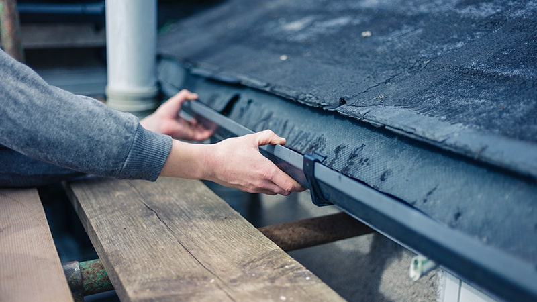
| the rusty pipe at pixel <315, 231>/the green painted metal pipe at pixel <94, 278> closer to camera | green painted metal pipe |
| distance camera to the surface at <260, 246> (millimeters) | 1054 |
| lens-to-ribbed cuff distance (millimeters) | 1088 |
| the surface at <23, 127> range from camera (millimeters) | 1044 |
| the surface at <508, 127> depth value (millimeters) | 912 |
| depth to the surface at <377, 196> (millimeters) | 946 |
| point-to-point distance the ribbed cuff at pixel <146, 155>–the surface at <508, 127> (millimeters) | 517 |
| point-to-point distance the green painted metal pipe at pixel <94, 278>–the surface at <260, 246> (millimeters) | 255 |
